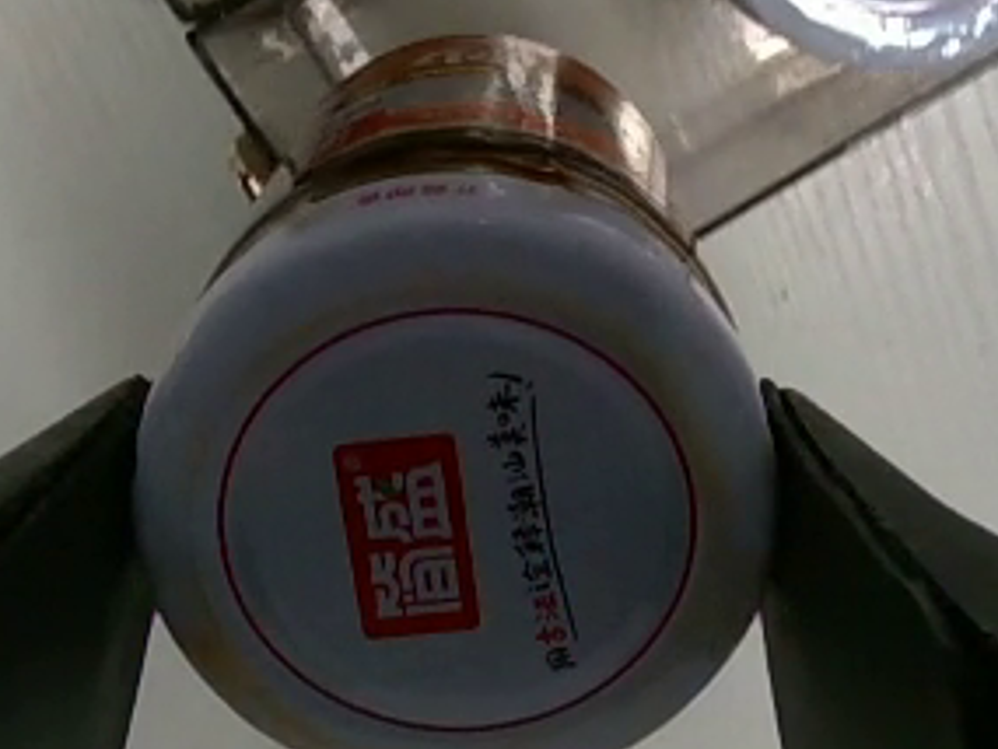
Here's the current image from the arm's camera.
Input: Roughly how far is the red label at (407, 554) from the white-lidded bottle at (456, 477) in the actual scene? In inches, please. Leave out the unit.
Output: 0.4
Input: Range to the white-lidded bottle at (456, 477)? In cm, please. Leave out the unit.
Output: 12.5
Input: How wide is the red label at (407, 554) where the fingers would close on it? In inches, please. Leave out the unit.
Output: 0.4
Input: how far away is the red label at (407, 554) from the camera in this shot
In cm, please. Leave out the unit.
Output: 12.7
